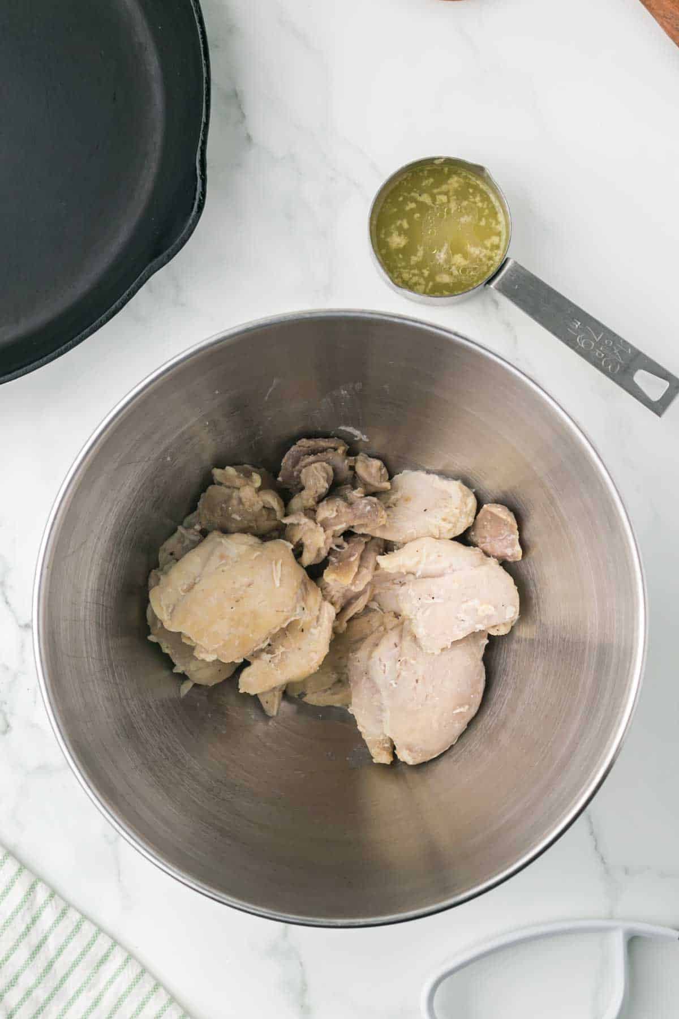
Prompt: Ranking the melted butter in measuring cup and the mixing bowl rim by distance from the camera, which comes out farther?
Response: melted butter in measuring cup

Prompt: Does the spot at pixel 460,91 or the spot at pixel 520,816 sit farther from the camera?
Response: spot at pixel 460,91

Prompt: Find the depth of the spot at pixel 342,1. [cm] A rough figure will do.
Response: 51

Prompt: The cooked chicken piece at 231,594 is how far from the camera, in cm? A rough figure will do.
Response: 46

Prompt: How far does the camera sit from the spot at pixel 158,445, in cm? A rough figure will do.
Response: 45

